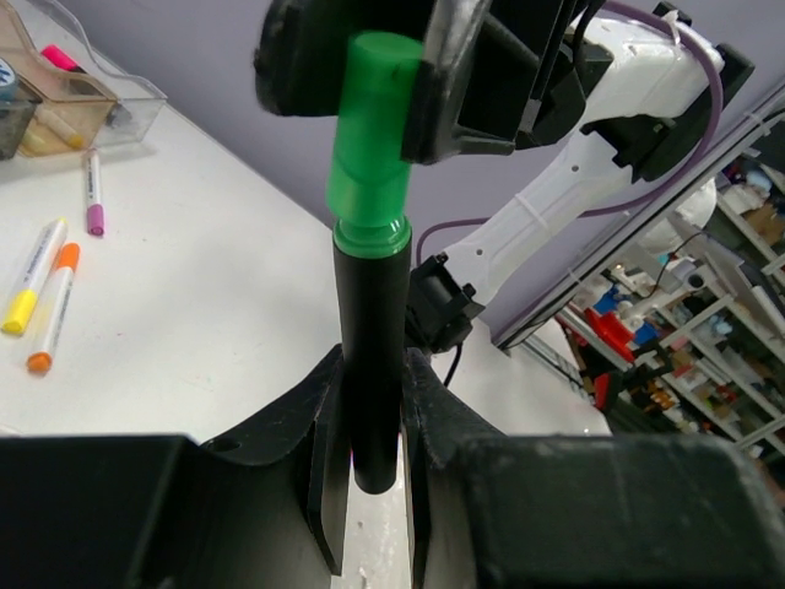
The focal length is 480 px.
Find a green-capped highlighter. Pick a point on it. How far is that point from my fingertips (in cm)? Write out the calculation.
Where the fingertips would meet: pixel (377, 353), depth ~ 14.9 cm
Green-capped highlighter: pixel (369, 174), depth ~ 8.1 cm
Ahead = object depth - fingertip depth = 8.1 - 14.9 = -6.8 cm
Right of the fingertips ~ 0.1 cm
Down from the fingertips ~ -3.8 cm
Straight-line distance = sqrt(ahead**2 + right**2 + down**2) = sqrt((-6.8)**2 + 0.1**2 + (-3.8)**2) = 7.8 cm
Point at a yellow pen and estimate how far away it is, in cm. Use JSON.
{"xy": [42, 258], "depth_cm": 35.1}
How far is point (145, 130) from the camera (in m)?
0.543
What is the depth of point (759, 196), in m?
3.378
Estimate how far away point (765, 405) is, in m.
3.980
